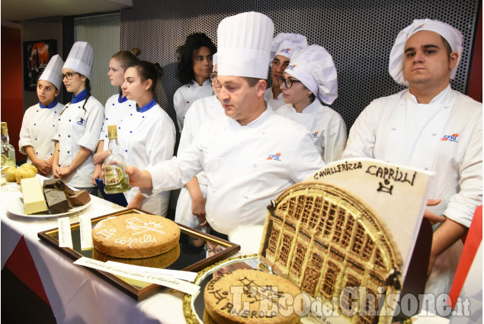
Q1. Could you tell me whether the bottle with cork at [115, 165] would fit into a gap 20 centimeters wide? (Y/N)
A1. Y

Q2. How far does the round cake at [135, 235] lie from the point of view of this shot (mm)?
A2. 1453 millimeters

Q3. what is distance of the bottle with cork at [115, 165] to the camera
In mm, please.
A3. 1704 millimeters

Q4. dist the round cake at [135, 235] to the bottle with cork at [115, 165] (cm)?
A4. 35.4 centimeters

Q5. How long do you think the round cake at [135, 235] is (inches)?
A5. 10.6 inches

